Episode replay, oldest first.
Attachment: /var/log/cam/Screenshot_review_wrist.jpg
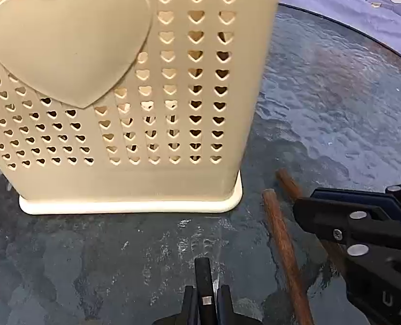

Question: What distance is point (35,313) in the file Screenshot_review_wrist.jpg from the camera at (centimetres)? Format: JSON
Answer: {"result_cm": 11.4}

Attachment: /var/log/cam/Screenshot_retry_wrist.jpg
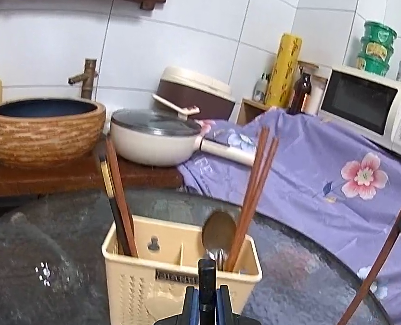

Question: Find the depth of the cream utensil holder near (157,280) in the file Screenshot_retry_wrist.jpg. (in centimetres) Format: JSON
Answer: {"result_cm": 23.9}

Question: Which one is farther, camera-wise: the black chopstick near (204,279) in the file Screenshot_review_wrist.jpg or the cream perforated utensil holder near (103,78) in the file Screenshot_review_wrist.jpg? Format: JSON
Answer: {"result": "black chopstick"}

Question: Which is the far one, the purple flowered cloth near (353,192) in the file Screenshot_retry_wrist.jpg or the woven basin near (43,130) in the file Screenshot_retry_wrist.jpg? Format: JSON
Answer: {"result": "purple flowered cloth"}

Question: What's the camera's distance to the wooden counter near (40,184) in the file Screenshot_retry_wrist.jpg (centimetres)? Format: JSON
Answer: {"result_cm": 65.9}

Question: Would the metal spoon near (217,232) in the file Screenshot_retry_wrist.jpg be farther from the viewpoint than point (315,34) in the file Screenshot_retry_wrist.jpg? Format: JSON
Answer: {"result": false}

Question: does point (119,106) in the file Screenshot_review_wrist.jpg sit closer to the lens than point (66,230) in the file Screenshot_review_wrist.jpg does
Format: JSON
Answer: {"result": true}

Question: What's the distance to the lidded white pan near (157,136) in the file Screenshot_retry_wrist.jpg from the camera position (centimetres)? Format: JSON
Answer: {"result_cm": 80.0}

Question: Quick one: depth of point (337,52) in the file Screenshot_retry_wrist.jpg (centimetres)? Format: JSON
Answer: {"result_cm": 115.8}

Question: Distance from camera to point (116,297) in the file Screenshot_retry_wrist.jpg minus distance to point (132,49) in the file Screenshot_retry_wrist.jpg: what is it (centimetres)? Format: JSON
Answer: {"result_cm": -85.3}

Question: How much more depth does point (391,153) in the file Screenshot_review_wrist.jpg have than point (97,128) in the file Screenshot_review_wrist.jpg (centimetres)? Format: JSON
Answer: {"result_cm": 8.6}

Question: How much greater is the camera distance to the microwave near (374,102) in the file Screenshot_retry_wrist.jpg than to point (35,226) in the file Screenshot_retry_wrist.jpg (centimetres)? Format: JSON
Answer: {"result_cm": 43.7}

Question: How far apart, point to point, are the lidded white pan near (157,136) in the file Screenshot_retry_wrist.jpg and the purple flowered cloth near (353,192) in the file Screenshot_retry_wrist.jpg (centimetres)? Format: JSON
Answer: {"result_cm": 62.1}

